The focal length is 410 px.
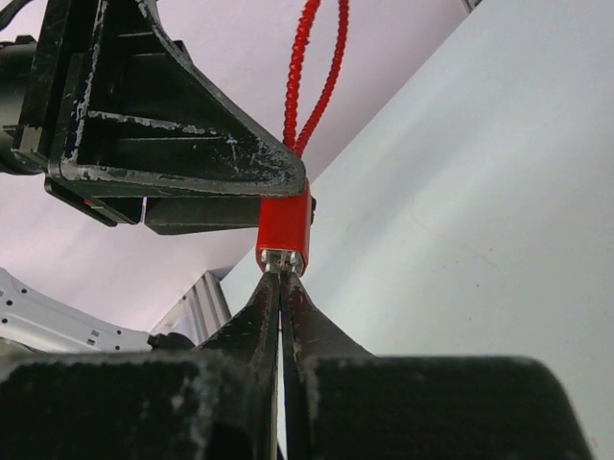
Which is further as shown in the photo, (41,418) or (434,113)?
(434,113)

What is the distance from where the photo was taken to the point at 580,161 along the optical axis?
0.432 m

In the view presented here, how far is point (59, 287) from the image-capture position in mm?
735

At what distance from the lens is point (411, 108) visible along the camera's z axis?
2.243 feet

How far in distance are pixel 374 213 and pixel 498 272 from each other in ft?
0.683

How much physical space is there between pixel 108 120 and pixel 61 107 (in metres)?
0.016

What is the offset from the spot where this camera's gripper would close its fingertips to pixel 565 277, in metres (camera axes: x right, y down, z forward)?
(0.238, 0.024, 0.227)

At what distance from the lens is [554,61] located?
21.14 inches

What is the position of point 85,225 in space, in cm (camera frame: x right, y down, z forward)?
(-39.2, -0.8, 70.6)

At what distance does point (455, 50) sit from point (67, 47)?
682 mm

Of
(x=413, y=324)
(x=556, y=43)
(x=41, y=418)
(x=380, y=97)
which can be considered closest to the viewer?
(x=41, y=418)

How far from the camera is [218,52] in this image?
0.668 m

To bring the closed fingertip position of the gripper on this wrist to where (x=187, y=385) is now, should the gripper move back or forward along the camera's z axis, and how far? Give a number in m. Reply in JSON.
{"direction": "back", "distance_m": 0.116}

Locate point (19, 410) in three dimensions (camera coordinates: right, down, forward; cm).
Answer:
(-2.3, 1.4, 3.1)

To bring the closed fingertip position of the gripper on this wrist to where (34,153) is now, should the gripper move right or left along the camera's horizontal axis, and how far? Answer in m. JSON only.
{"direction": "left", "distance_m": 0.080}

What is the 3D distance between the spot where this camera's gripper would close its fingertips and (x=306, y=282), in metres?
0.460

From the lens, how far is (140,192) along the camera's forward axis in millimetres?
144

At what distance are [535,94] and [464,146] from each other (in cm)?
10.0

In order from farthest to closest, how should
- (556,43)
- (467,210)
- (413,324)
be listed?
(556,43)
(467,210)
(413,324)

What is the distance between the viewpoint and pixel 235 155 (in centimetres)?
14.6

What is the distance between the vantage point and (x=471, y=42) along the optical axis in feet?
2.226

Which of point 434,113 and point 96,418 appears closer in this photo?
point 96,418

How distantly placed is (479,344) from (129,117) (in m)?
0.366

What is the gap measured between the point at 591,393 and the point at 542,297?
8.8cm

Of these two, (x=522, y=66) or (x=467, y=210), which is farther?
(x=522, y=66)

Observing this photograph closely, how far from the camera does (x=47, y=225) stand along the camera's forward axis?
681 mm

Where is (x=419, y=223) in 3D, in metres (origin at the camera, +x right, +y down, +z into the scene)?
(0.141, -0.008, 0.528)
